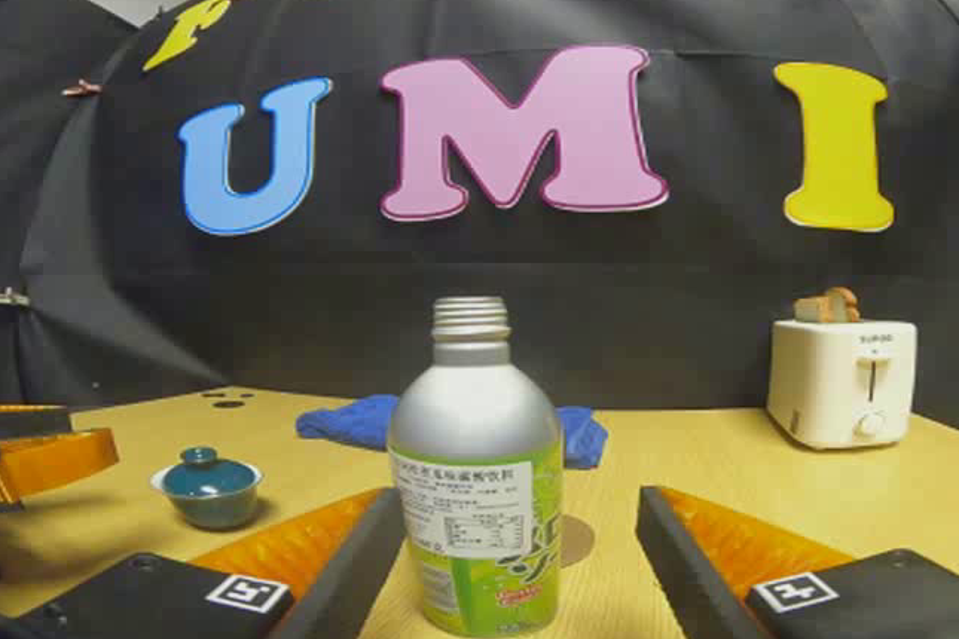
The bottle @ (476, 439) is roughly six centimetres across.
Seen from the camera, of the blue towel @ (350, 424) and the bottle @ (476, 439) the further one is the blue towel.
